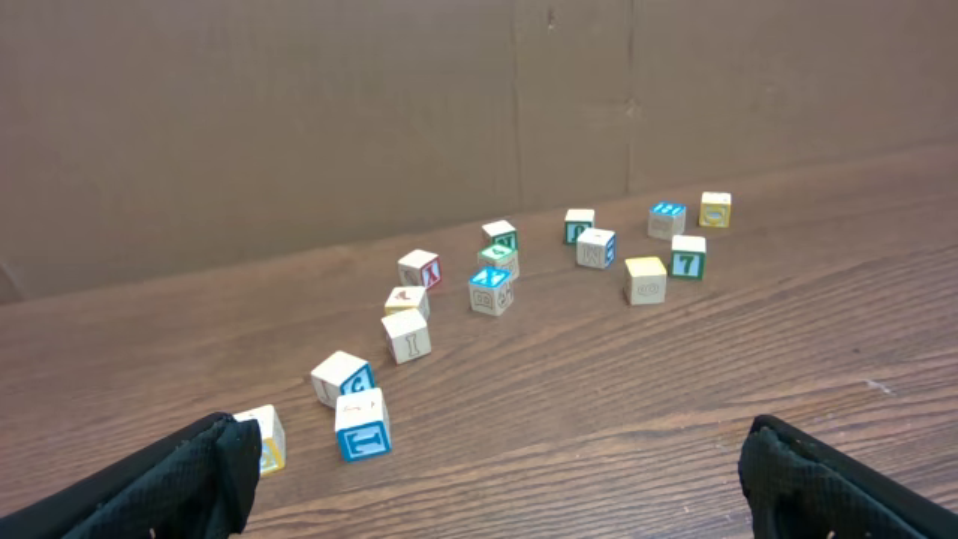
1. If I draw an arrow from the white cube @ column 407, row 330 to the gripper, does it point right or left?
right
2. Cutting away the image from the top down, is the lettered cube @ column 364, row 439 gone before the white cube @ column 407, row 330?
no
